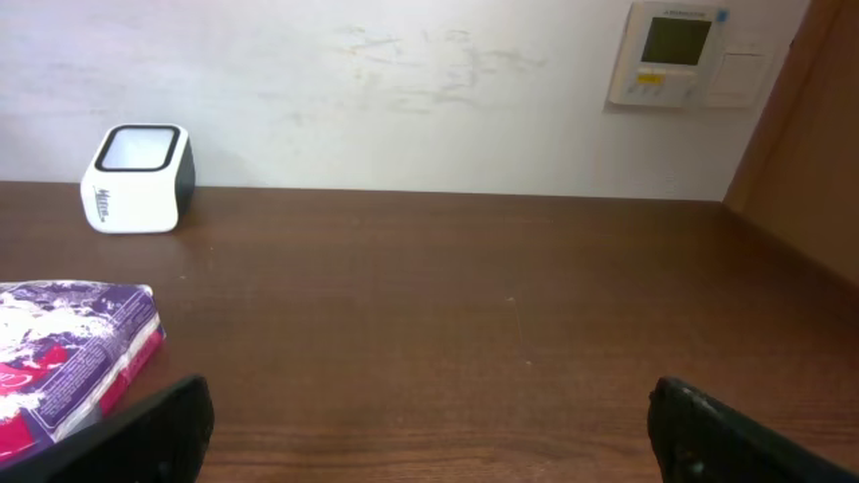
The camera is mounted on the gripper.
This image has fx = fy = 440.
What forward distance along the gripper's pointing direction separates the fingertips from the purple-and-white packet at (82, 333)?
13.4 cm
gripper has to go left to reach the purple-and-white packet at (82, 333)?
yes
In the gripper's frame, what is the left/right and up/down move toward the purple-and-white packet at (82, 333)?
20.3 cm to the left / 8.4 cm down
